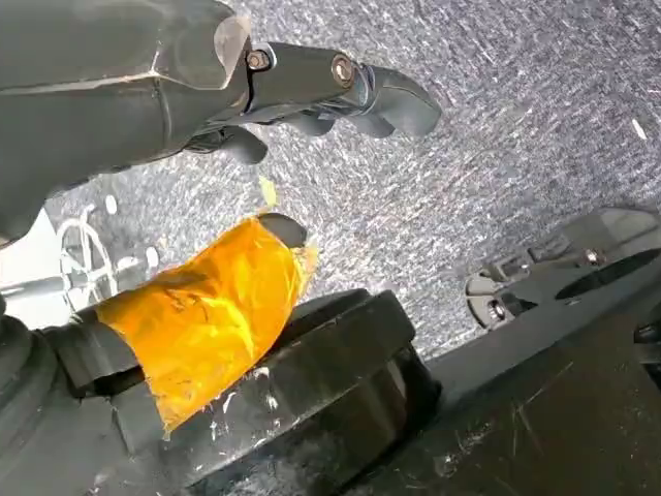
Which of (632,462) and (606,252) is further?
(606,252)

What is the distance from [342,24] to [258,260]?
0.46 m

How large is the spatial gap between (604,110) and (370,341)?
13.73 inches

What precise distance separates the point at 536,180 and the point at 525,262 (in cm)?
7.1

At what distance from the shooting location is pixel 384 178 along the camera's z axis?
46.2 centimetres

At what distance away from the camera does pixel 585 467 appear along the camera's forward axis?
0.09m

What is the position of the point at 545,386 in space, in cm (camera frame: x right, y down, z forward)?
(4.4, 2.8, 9.1)

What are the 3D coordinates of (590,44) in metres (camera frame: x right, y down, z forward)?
(0.199, -0.156, 0.343)

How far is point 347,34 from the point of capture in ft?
1.52

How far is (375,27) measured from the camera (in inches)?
17.53

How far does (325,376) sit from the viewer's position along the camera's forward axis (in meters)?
0.08

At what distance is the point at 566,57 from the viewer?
1.158 feet

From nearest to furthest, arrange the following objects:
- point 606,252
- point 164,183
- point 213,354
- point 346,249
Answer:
point 213,354, point 606,252, point 346,249, point 164,183

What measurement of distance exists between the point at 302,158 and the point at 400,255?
16.6 centimetres

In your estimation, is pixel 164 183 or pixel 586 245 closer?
pixel 586 245

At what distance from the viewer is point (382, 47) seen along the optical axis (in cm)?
44.3

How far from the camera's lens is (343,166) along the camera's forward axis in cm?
49.1

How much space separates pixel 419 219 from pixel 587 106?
0.17m

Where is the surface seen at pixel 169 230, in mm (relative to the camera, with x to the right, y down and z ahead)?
(-262, -28, 712)

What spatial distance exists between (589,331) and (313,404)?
6.7cm

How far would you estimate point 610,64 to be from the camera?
337 mm

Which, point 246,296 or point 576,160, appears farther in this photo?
point 576,160

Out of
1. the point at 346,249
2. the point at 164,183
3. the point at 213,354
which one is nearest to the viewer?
the point at 213,354
